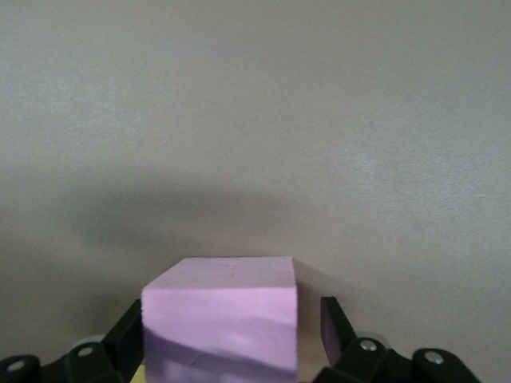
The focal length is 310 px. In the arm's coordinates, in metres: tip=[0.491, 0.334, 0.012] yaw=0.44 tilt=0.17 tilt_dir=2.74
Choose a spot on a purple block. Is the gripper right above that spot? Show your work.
Purple block: at (220, 315)
Spot straight below the gripper: (237, 305)
Error right in the picture ~ 0.000 m
Error up in the picture ~ 0.010 m (as if seen from straight overhead; perspective puts the point's pixel below the landing spot)
Picture right, in the arm's axes = (cos(yaw), sin(yaw)) = (cos(0.44), sin(0.44)) = (0.905, 0.426)
Picture up, in the arm's axes = (-sin(yaw), cos(yaw)) = (-0.426, 0.905)
Move = error right * picture right + error up * picture up = 0.000 * (0.905, 0.426) + 0.010 * (-0.426, 0.905) = (-0.004, 0.009) m
Target = tip + move = (0.491, 0.334) + (-0.004, 0.009) = (0.487, 0.343) m
Length of the move = sqrt((-0.004)**2 + 0.009**2) = 0.010 m
Lined up (within 0.02 m)? 0.010 < 0.02, so yes
